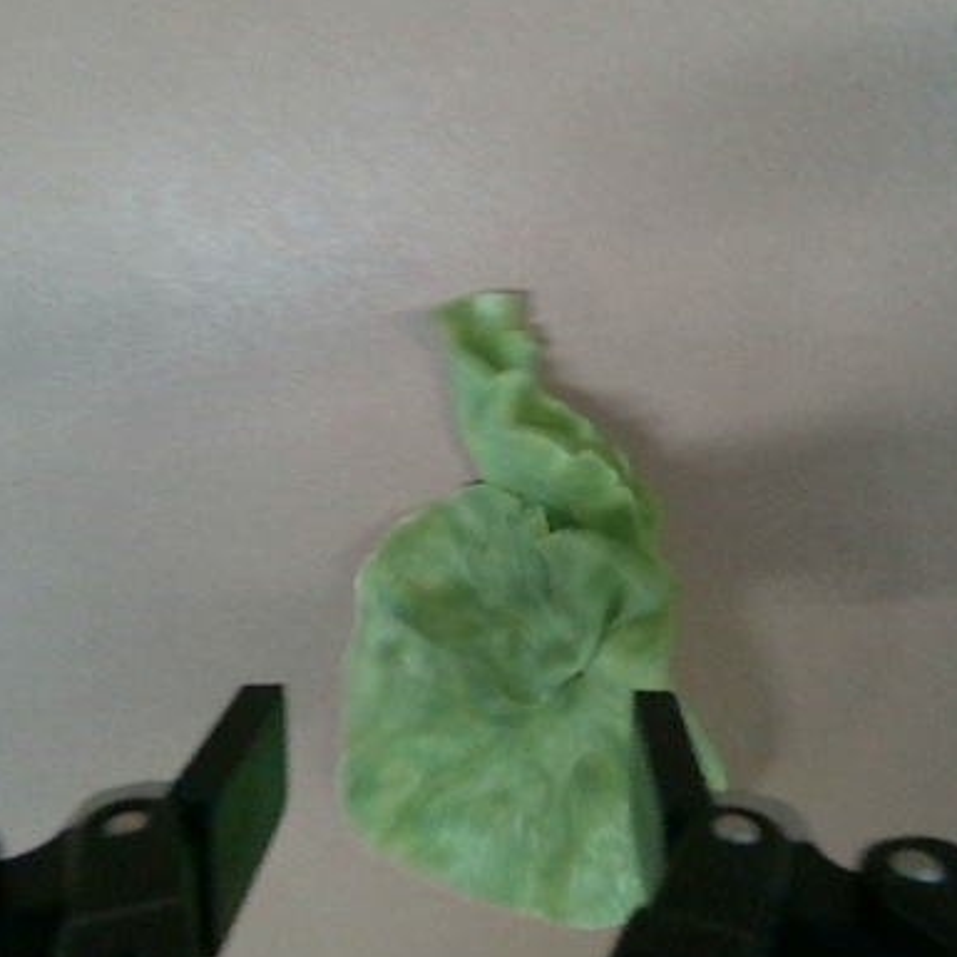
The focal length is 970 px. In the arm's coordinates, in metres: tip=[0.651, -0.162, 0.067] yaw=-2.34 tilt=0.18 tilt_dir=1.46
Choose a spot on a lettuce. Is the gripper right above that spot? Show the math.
Lettuce: pixel (523, 679)
Spot straight below the gripper: (509, 620)
Error right in the picture ~ 0.003 m
Error up in the picture ~ -0.017 m
Picture right, in the arm's axes = (cos(yaw), sin(yaw)) = (cos(-2.34), sin(-2.34)) = (-0.696, -0.718)
Picture up, in the arm's axes = (-sin(yaw), cos(yaw)) = (0.718, -0.696)
Move = error right * picture right + error up * picture up = 0.003 * (-0.696, -0.718) + (-0.017) * (0.718, -0.696) = (-0.014, 0.010) m
Goal = tip + move = (0.651, -0.162) + (-0.014, 0.010) = (0.637, -0.152) m
Distance to move = sqrt((-0.014)**2 + 0.010**2) = 0.017 m
Lined up (within 0.02 m)? 0.017 < 0.02, so yes
